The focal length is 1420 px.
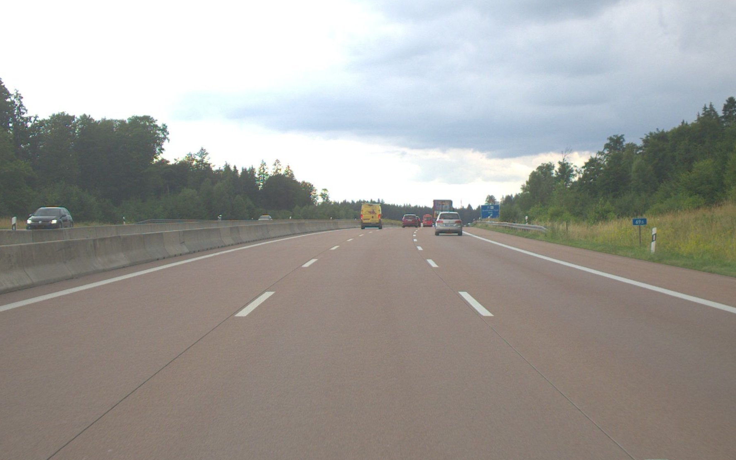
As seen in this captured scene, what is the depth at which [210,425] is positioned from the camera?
9993 mm

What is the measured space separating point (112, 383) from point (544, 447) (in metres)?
4.52

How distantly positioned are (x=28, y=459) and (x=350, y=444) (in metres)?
2.06

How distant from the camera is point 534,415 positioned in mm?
10543

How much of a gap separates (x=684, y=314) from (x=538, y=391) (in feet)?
30.8

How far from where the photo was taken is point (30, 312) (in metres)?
20.1

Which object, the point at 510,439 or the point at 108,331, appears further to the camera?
the point at 108,331

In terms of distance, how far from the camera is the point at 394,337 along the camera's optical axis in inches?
662

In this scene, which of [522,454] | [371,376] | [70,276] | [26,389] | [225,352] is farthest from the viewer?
[70,276]

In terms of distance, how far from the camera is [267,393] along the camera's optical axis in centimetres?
1168

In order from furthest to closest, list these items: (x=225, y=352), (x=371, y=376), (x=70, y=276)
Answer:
(x=70, y=276), (x=225, y=352), (x=371, y=376)

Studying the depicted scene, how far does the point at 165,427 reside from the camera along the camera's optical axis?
9.82 m

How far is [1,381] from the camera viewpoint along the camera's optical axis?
483 inches

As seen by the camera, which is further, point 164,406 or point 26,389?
point 26,389

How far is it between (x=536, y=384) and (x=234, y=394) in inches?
104

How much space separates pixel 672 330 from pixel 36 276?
43.8 ft

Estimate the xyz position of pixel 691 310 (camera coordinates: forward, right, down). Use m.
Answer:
(21.71, 4.95, 1.22)

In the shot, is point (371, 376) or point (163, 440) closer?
point (163, 440)

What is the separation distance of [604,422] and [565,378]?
2.61 meters

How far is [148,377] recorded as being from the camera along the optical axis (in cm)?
1268

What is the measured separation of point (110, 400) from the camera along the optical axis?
439 inches

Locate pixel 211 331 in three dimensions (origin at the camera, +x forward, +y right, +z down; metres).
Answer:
(17.47, -1.92, 1.24)

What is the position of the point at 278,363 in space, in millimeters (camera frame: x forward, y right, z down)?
(13935, -881, 1295)
